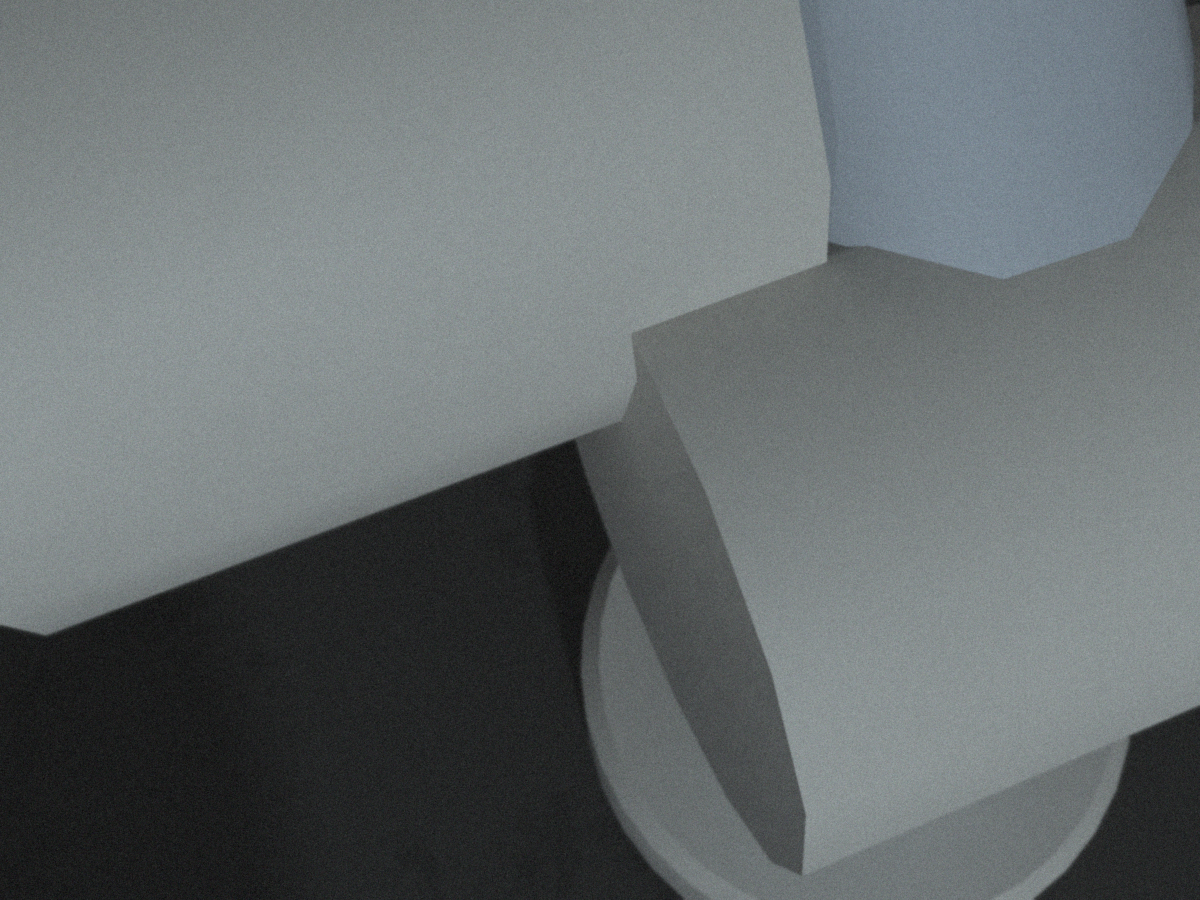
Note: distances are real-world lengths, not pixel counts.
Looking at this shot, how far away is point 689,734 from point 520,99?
19.2 centimetres

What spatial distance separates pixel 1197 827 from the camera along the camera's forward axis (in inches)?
12.72

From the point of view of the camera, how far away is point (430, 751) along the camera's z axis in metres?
0.334

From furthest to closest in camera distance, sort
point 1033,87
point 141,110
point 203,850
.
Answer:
point 203,850 > point 1033,87 > point 141,110

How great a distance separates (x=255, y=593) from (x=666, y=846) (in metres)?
0.125

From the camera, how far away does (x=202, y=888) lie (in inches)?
12.66

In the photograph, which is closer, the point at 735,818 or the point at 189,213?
the point at 189,213

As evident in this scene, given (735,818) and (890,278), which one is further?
(735,818)

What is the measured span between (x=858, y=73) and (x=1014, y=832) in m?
0.192

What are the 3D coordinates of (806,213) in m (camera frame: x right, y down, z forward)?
(0.022, -0.025, 0.150)

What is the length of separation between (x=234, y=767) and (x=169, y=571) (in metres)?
0.185

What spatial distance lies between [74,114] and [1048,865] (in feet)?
0.794

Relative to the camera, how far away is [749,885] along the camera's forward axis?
0.286m

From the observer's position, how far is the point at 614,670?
30.5 cm

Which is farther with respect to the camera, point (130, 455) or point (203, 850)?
point (203, 850)

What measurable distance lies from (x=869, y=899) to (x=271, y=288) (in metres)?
0.203

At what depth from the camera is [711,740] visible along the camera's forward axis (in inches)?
8.13

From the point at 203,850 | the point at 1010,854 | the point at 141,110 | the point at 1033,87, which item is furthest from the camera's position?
the point at 203,850

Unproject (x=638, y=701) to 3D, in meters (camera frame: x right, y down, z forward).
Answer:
(0.008, 0.054, 0.302)

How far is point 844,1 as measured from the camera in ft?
0.489

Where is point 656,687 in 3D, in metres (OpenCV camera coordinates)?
(0.012, 0.051, 0.303)

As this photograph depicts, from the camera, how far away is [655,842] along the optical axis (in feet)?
0.960

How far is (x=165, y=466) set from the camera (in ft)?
0.467
